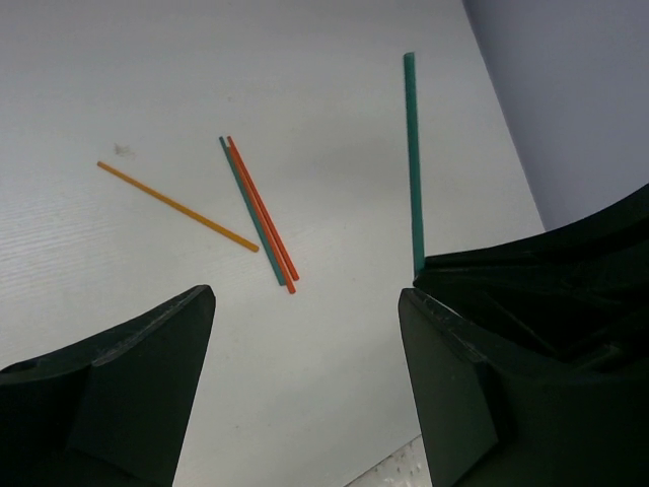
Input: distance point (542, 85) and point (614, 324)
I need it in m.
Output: roughly 0.641 m
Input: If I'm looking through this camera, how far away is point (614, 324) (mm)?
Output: roughly 167 mm
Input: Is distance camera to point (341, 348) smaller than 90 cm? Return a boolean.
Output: true
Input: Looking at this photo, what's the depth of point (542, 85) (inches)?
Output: roughly 26.3 in
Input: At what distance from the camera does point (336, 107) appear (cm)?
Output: roughly 54.0 cm
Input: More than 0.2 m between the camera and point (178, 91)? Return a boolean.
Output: true
